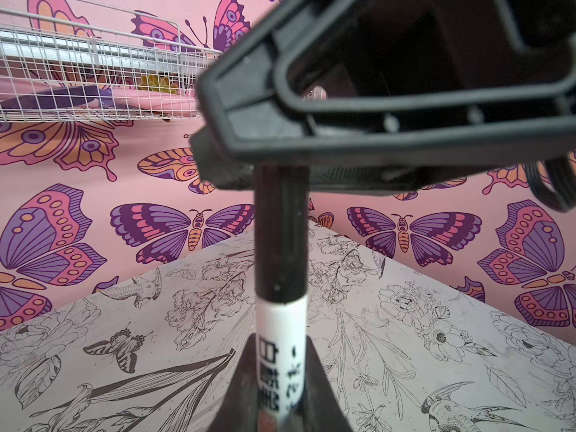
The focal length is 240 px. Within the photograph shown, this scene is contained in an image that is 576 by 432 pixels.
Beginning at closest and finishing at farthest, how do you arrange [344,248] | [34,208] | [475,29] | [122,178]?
[475,29]
[34,208]
[122,178]
[344,248]

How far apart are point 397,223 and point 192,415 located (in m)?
0.602

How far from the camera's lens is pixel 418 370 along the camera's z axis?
39.5 cm

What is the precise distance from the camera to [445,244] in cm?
61.5

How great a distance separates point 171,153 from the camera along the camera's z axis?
0.506m

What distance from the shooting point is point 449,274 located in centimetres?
62.3

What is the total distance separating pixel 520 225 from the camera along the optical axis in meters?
0.512

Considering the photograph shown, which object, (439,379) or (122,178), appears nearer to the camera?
(439,379)

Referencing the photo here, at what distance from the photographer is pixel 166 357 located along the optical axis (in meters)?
0.369

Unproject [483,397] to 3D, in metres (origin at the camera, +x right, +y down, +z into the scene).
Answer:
(0.284, 0.246, 0.371)

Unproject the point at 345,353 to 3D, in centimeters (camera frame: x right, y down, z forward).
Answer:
(9.2, 21.1, 40.6)

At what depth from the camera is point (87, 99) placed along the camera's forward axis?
0.829 ft

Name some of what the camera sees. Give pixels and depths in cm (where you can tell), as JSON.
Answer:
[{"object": "black cap", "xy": [280, 240]}, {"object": "white pen", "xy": [282, 328], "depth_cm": 5.9}]

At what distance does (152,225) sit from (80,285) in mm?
162

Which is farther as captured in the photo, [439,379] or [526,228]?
[526,228]

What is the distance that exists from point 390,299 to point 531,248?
0.956ft

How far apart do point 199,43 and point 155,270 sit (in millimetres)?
460

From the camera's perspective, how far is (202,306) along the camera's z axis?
18.14 inches
